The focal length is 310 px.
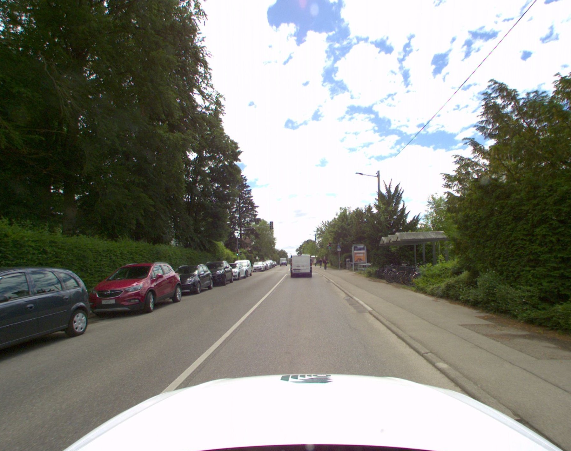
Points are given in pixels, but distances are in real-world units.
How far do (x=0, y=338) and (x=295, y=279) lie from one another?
58.7ft

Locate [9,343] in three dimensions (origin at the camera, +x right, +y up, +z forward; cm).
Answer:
(-473, -201, 538)

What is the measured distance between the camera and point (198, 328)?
689cm

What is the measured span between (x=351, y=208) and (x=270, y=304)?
38.8 metres

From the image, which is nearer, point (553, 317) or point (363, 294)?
point (553, 317)

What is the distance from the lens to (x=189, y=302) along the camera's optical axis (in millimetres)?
11940

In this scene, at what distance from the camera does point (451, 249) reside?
9.86 metres

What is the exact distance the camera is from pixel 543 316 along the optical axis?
581 cm

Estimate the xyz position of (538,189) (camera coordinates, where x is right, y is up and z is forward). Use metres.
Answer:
(5.08, 0.72, 6.00)

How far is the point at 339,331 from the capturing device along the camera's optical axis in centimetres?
617

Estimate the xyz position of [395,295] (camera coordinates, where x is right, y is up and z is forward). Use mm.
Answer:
(4182, -2626, 11230)

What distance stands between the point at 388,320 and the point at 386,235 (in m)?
15.5

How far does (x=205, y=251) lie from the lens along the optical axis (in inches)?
1176

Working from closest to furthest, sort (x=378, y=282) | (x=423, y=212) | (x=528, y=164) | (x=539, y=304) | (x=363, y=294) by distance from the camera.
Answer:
(x=539, y=304)
(x=528, y=164)
(x=363, y=294)
(x=378, y=282)
(x=423, y=212)

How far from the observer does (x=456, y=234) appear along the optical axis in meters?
9.03

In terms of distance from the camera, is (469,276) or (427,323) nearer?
(427,323)

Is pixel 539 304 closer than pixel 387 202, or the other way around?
pixel 539 304

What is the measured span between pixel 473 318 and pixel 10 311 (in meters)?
9.27

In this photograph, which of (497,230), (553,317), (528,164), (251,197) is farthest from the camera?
(251,197)

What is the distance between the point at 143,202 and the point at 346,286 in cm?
1326

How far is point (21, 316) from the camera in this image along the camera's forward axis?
225 inches

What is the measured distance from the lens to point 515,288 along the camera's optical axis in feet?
21.7

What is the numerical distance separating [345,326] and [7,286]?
6733 mm
